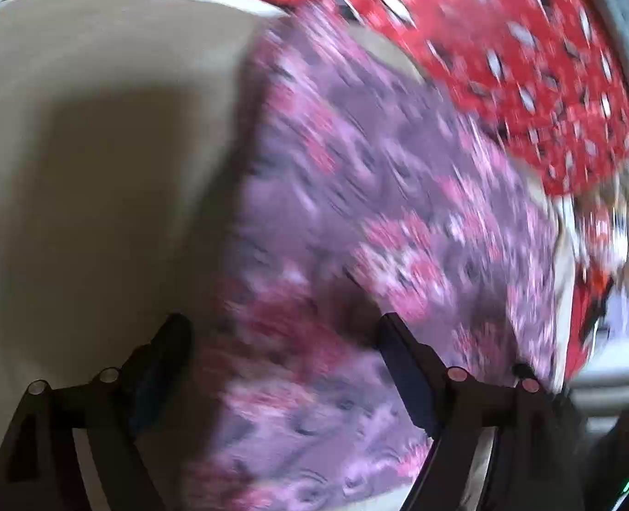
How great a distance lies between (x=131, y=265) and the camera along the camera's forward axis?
0.084 meters

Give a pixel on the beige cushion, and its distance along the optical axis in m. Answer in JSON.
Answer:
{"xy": [69, 170], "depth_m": 0.074}

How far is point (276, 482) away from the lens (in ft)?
0.251

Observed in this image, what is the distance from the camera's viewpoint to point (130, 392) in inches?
2.33

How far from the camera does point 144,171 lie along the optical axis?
89 millimetres

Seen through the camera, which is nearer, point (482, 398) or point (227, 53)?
point (482, 398)

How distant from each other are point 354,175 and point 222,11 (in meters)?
0.127

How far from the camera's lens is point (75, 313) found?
0.072m

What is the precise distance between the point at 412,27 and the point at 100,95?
12.15 inches

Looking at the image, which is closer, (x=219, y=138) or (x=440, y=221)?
(x=219, y=138)

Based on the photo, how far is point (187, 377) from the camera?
0.082 metres

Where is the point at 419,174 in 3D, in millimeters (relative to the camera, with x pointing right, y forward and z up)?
(62, 151, 46)

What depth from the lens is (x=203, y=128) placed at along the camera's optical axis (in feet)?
0.331

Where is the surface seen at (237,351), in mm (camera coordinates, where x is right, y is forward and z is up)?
(-23, 81, -30)

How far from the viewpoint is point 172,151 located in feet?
0.310

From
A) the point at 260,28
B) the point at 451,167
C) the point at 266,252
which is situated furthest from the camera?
the point at 451,167

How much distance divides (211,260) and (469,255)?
147 mm
